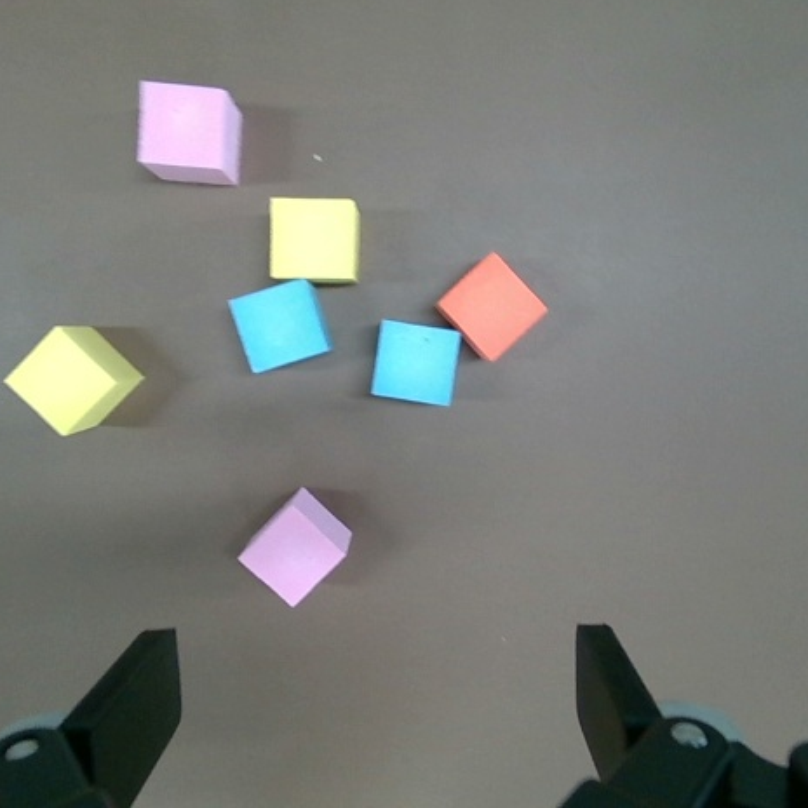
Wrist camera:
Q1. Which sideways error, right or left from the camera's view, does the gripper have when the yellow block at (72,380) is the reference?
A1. Right

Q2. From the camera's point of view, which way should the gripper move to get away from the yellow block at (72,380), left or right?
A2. Right

